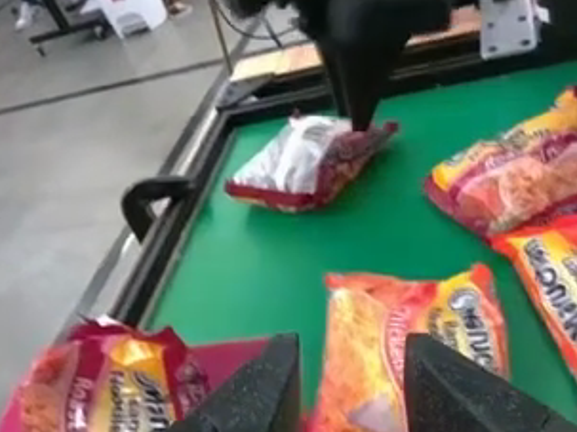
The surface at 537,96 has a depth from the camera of 55.9 cm.
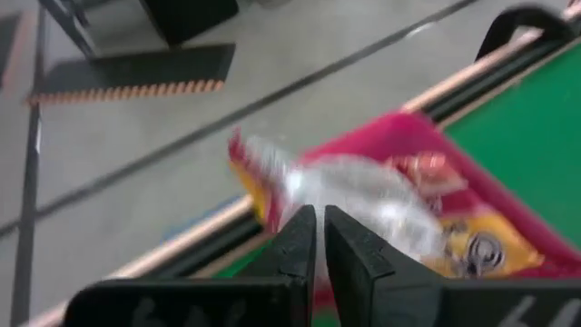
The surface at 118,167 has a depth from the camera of 148.9 cm.
